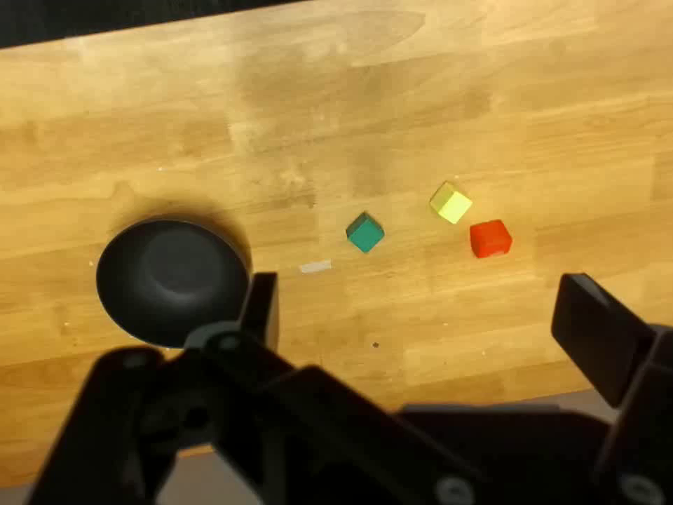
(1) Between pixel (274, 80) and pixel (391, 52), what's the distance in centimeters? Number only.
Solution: 12.8
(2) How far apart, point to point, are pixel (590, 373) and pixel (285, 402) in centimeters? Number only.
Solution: 9.6
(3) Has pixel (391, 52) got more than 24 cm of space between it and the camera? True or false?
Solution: true
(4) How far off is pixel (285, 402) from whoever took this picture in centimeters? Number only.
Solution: 8.8
